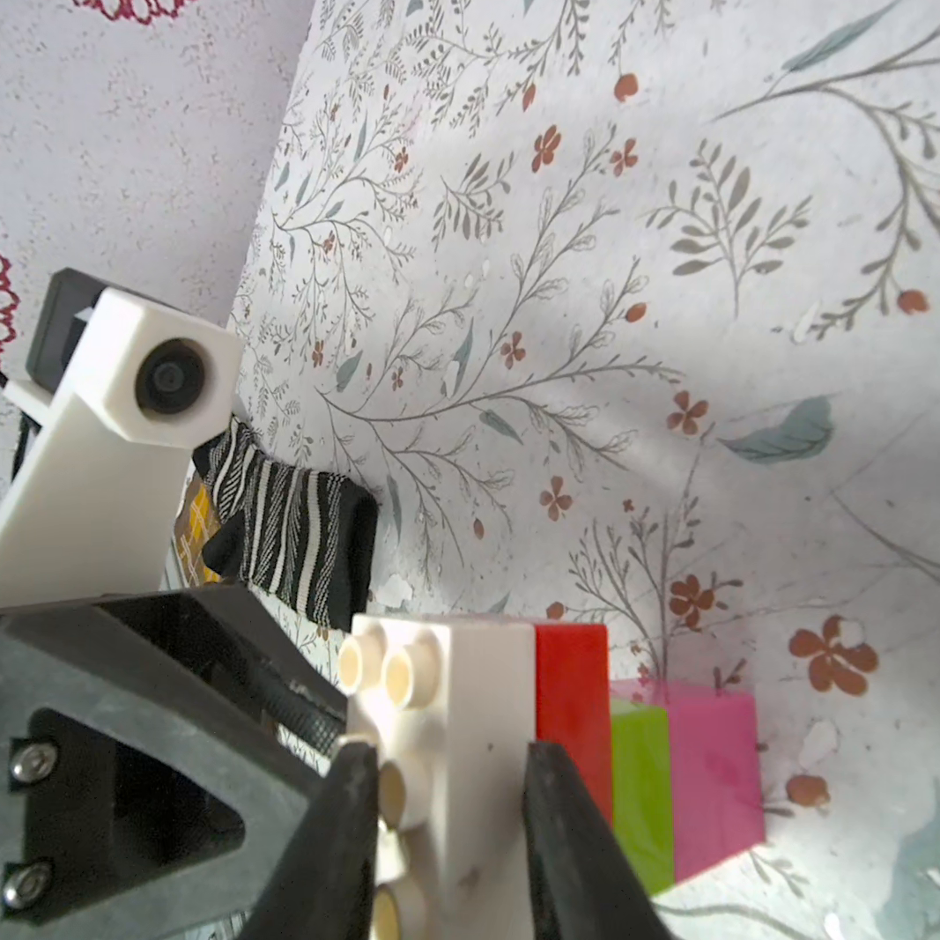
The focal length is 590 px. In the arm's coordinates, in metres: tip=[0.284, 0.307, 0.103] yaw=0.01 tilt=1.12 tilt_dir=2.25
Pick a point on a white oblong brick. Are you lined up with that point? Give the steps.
White oblong brick: at (480, 730)
Going straight down, the gripper lands at: (604, 757)
Error right in the picture ≈ 0.009 m (measured in the arm's xy plane; from this camera angle, the point appears left of the landing spot)
Error up in the picture ≈ 0.007 m
Picture right, in the arm's axes = (cos(yaw), sin(yaw)) = (cos(0.01), sin(0.01)) = (1.000, 0.010)
Picture up, in the arm's axes = (-sin(yaw), cos(yaw)) = (-0.010, 1.000)
Move = error right × picture right + error up × picture up = 0.009 × (1.000, 0.010) + 0.007 × (-0.010, 1.000) = (0.009, 0.007) m
New position = tip + move = (0.284, 0.307) + (0.009, 0.007) = (0.293, 0.314) m
Length of the move = √(0.009² + 0.007²) = 0.011 m
Lined up (within 0.02 m)? 0.011 < 0.02, so yes
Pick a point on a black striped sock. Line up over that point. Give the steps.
Black striped sock: at (289, 519)
Going straight down, the gripper lands at: (604, 757)
Error right in the picture ≈ -0.273 m
Error up in the picture ≈ 0.092 m
Picture right, in the arm's axes = (cos(yaw), sin(yaw)) = (cos(0.01), sin(0.01)) = (1.000, 0.010)
Picture up, in the arm's axes = (-sin(yaw), cos(yaw)) = (-0.010, 1.000)
Move = error right × picture right + error up × picture up = -0.273 × (1.000, 0.010) + 0.092 × (-0.010, 1.000) = (-0.274, 0.089) m
New position = tip + move = (0.284, 0.307) + (-0.274, 0.089) = (0.010, 0.396) m
Length of the move = √((-0.274)² + 0.089²) = 0.288 m
Already lined up (within 0.02 m)? 0.288 ≥ 0.02, so no
